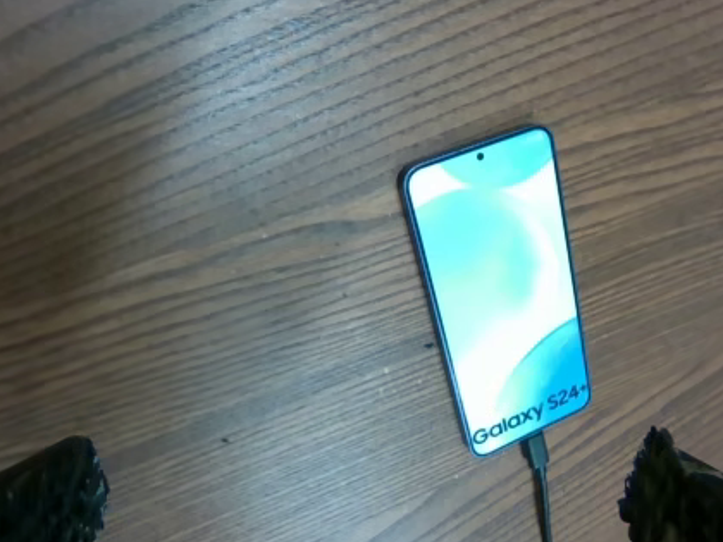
fingertip-to-phone near (481, 191) distance - 17.6 cm
